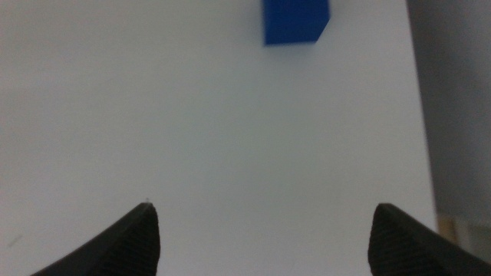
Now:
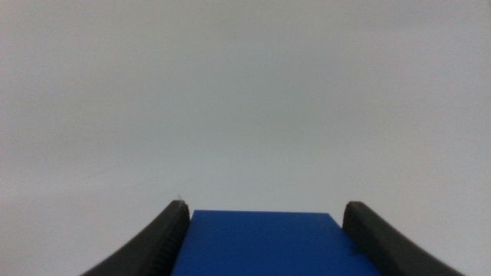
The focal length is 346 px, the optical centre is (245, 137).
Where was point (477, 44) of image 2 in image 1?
out of view
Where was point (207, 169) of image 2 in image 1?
[110, 84]
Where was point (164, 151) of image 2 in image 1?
[71, 68]
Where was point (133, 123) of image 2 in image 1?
[44, 43]
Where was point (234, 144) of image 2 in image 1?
[135, 61]
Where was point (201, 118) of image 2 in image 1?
[105, 38]
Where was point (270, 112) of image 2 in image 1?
[169, 32]
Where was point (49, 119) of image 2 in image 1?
out of view
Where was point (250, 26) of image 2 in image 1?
out of view
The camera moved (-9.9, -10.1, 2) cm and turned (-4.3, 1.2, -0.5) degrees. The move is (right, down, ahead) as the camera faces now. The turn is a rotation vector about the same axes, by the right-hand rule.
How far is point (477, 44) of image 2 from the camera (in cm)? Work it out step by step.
Same point in image 1: out of view, so can't triangulate
Depth ≈ 30.0 cm
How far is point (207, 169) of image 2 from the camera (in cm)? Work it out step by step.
Same point in image 1: (110, 84)
Lens distortion: small
Without the rotation = (110, 84) rotated by (4.3, -1.2, 0.5) degrees = (100, 55)
Shift in y = 55 - 169 = -114 px
Pixels from centre = 55 - 137 = -82 px
Depth = (focal length · move down - pixels from centre · move ahead) / shift = (346 · (-10.1) - (-82) · 2) / (-114) = (-3494.6 - (-164)) / (-114) = -3330.6 / (-114) = 29.2 cm
